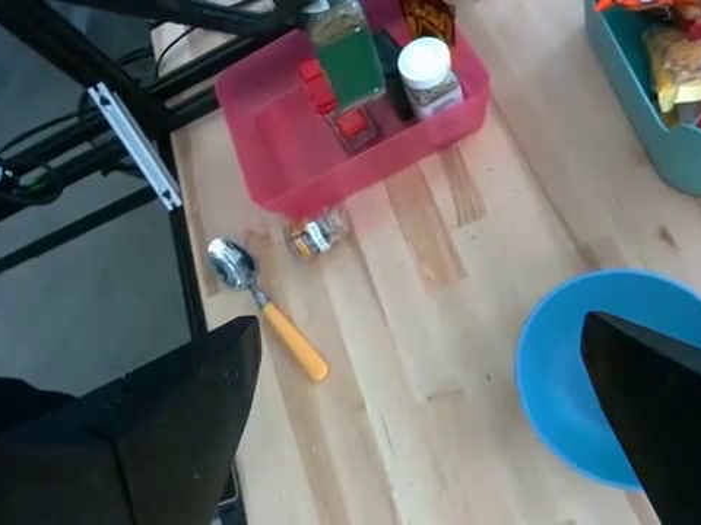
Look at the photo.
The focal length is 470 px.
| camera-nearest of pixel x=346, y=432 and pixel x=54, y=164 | Pixel x=346, y=432 |
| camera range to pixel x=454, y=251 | 45.5cm |
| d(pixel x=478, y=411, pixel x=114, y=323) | 150.6cm |
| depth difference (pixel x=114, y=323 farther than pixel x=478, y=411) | 121.9cm |
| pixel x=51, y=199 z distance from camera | 67.6cm |
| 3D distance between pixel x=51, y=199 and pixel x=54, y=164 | 4.8cm |
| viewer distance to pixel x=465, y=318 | 43.3cm |
